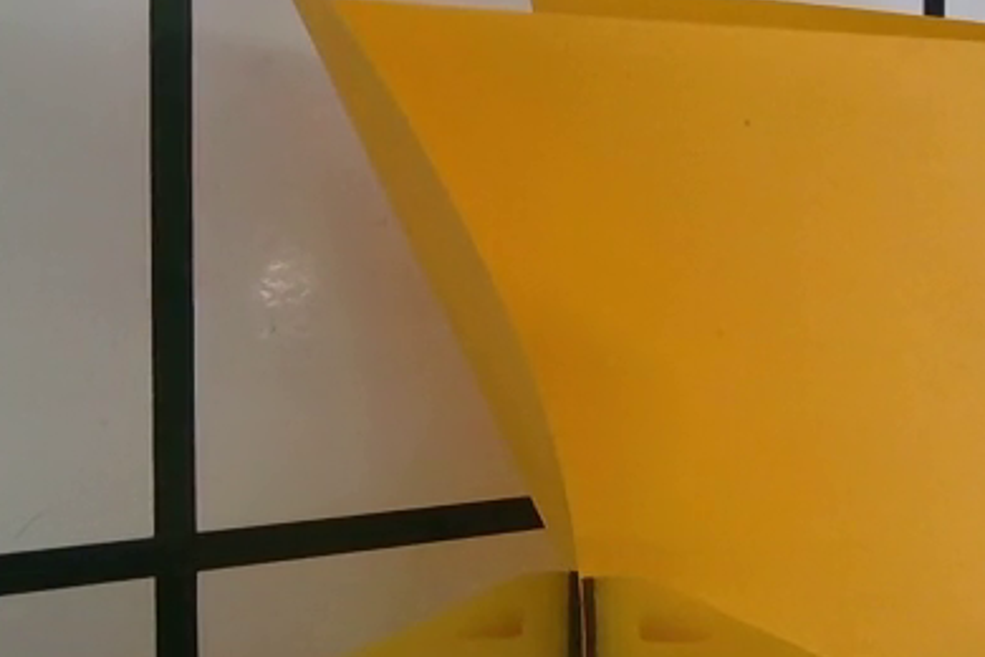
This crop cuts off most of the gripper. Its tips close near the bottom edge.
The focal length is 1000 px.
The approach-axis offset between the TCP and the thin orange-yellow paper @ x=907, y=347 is 0.038 m.
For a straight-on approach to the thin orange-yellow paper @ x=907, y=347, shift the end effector 0.040 m to the right and 0.008 m up.
